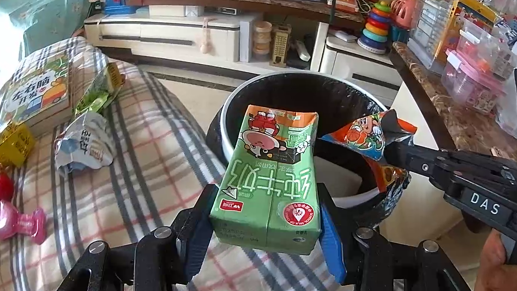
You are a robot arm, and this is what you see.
Does this frame include the green milk carton? Yes or no?
=> yes
Does this frame include the bin? Yes or no?
=> yes
